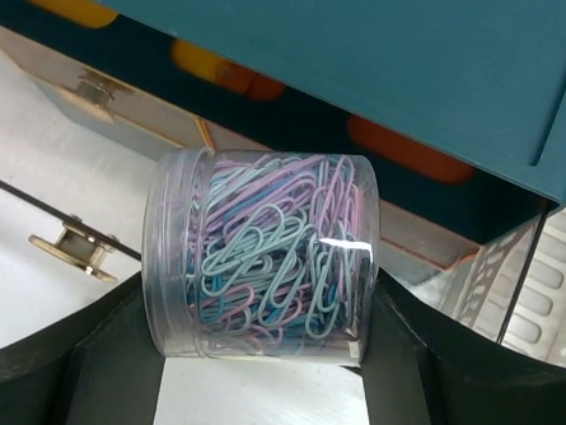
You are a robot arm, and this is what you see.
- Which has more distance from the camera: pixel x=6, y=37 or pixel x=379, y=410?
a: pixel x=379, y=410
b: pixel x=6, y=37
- b
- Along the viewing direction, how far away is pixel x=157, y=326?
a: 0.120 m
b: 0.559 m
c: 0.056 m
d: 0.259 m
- a
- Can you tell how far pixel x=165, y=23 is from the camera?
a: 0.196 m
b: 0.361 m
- a
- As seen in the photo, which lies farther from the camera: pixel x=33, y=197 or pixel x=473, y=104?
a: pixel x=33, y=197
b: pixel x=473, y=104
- a
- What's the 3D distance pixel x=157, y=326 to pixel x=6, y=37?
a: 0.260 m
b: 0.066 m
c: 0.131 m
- a
